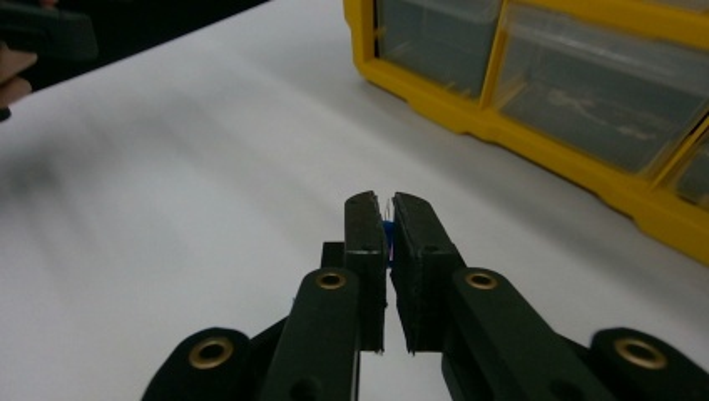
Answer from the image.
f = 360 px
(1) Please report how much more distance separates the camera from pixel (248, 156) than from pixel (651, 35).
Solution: 12.5 cm
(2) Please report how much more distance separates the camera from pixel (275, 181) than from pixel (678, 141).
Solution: 8.0 cm
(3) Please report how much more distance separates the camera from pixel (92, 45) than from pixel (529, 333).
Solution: 14.4 cm
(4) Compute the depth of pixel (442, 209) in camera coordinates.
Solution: 24.9 cm
